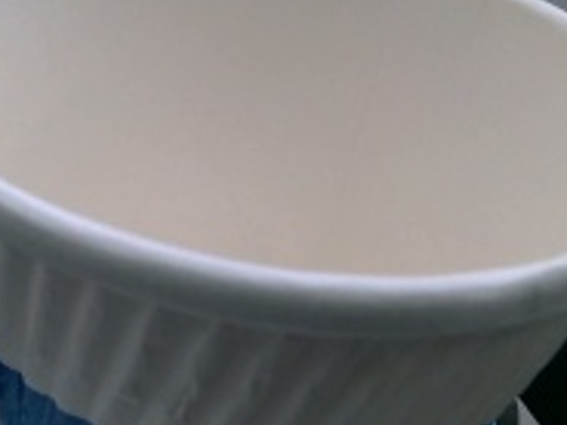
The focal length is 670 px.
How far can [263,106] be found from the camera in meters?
0.103

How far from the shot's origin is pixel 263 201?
0.104 meters

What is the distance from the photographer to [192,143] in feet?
0.333

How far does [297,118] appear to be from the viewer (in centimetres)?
10.3

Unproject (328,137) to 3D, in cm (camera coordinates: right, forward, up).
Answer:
(0.6, 10.3, 1.1)

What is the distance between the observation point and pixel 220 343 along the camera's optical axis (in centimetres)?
4.9

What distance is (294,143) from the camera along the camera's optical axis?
0.103 metres

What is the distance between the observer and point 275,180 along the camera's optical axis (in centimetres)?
10.3

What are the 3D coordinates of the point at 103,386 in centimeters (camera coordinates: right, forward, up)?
(-1.5, 5.5, -1.5)

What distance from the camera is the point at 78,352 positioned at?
5.3 cm

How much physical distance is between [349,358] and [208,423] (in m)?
0.014

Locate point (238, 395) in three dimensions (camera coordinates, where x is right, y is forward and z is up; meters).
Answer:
(-0.004, 0.052, -0.014)

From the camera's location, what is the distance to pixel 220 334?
0.048m
